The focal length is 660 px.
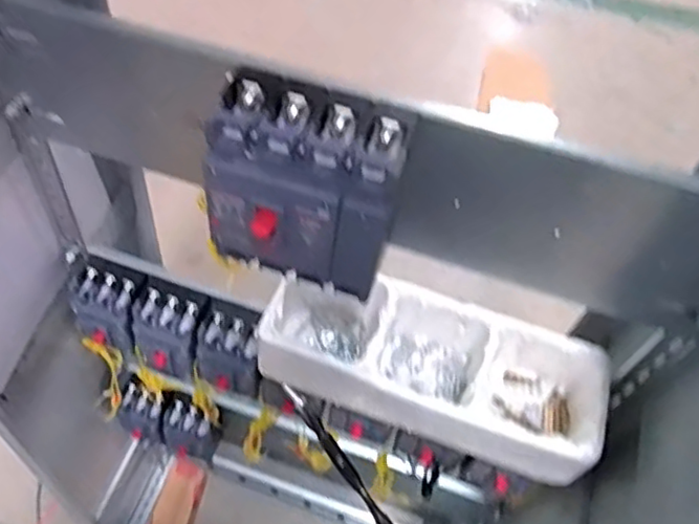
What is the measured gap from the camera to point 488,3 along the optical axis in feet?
8.695

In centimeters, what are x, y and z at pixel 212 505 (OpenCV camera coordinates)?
(-31.3, 55.3, 147.2)

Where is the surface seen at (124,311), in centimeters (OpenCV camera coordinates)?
(-26.8, 5.9, 76.3)

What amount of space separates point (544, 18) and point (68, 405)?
2.270m

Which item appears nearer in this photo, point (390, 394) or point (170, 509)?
point (390, 394)

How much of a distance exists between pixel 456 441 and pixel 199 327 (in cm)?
30.9

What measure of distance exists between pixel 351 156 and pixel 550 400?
1.321ft

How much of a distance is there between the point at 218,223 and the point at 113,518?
3.772 feet

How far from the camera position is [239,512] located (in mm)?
1457

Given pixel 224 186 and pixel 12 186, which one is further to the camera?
pixel 12 186

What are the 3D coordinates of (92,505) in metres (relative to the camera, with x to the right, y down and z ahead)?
(-0.479, 0.455, 1.190)

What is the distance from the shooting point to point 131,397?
102.9cm

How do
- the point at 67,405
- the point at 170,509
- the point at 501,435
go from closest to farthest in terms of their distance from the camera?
the point at 501,435 < the point at 67,405 < the point at 170,509

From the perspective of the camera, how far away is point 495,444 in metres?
0.655

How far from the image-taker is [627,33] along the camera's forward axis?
248.2 centimetres

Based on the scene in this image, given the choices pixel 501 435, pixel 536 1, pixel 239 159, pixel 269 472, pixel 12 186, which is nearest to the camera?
pixel 239 159

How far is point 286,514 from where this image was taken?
1.428 meters

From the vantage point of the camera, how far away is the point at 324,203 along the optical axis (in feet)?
1.560

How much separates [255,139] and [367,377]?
276 mm

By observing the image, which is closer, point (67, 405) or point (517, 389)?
point (517, 389)

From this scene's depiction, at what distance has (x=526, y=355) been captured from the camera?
718mm

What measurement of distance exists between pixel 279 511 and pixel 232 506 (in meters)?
0.116

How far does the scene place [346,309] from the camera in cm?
76.6
